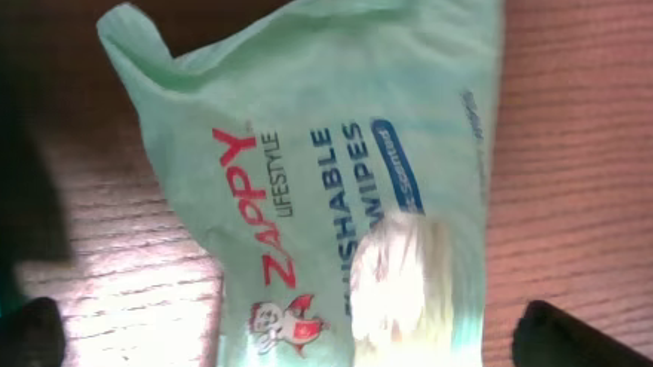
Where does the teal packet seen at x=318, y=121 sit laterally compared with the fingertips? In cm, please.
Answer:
0.6 cm to the right
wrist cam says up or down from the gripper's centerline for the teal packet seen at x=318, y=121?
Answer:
Up
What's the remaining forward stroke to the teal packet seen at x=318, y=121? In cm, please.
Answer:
0.5 cm
